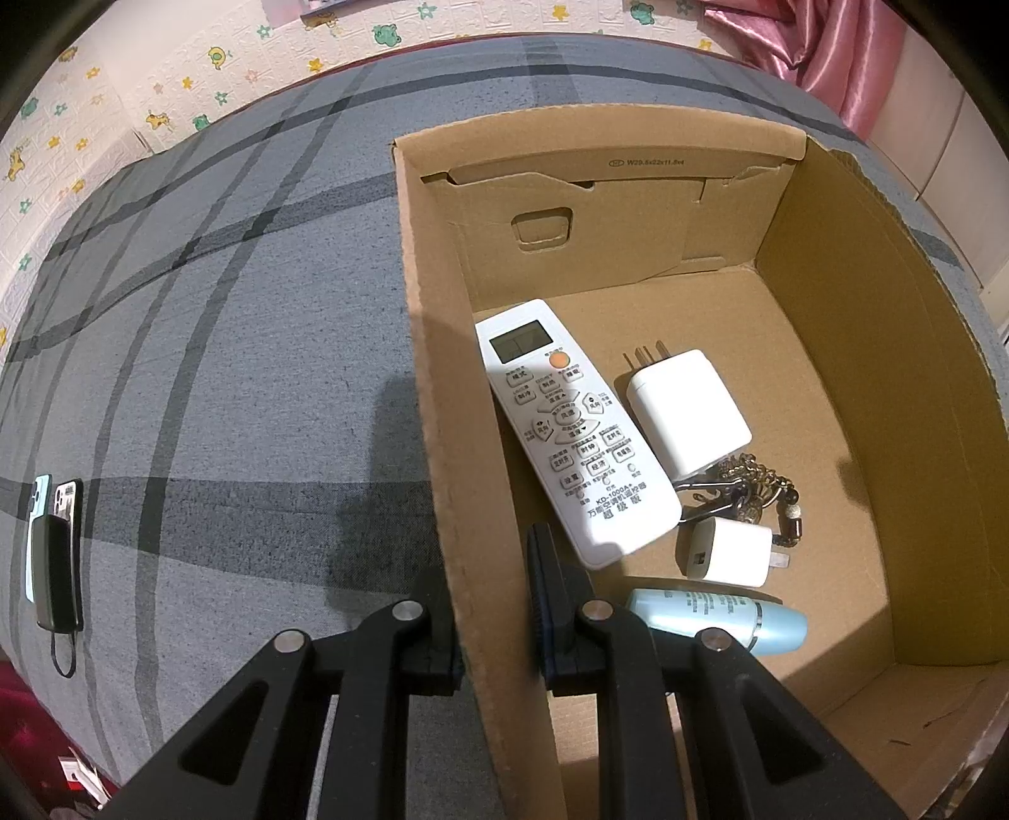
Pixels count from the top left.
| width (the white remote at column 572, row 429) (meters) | 0.047 |
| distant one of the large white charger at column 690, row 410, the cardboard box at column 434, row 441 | large white charger |
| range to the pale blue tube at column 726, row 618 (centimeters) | 12.2 |
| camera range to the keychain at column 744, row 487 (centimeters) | 15.6 |
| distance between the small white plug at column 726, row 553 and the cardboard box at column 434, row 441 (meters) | 0.125 |
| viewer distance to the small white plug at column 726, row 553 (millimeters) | 130 |
